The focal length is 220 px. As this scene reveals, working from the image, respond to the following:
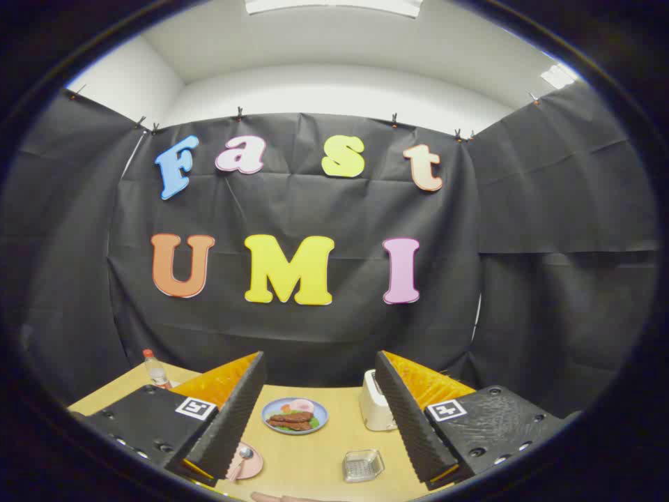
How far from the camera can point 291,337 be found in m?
0.80

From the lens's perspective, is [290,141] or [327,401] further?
[290,141]

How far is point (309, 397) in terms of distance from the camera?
623mm

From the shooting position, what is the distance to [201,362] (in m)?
0.74

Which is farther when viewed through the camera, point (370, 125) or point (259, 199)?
point (370, 125)

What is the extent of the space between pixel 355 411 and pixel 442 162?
1234mm

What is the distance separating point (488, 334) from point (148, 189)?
1.77 metres

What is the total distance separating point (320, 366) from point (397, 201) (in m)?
0.84

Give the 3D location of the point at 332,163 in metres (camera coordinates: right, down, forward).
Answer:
(-0.004, -0.428, 0.893)

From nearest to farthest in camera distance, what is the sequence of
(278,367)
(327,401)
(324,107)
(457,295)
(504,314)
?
1. (327,401)
2. (504,314)
3. (278,367)
4. (457,295)
5. (324,107)

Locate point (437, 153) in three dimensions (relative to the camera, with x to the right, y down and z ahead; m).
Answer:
(0.511, -0.551, 0.925)

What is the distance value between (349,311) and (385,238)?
0.36 m

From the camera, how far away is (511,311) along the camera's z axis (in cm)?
61.8

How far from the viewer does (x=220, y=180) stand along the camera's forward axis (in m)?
0.85

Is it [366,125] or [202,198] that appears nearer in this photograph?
[202,198]

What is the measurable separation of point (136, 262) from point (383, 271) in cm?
114.2

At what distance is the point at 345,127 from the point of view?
3.003 feet

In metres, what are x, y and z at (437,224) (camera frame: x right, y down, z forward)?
(0.435, -0.131, 0.875)

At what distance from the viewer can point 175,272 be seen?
0.78 metres

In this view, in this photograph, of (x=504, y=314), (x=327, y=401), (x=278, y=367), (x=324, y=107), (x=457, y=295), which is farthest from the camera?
(x=324, y=107)

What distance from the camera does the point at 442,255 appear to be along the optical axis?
88.0 cm

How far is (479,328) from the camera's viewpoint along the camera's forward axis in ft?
2.55

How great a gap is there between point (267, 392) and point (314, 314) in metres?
0.40
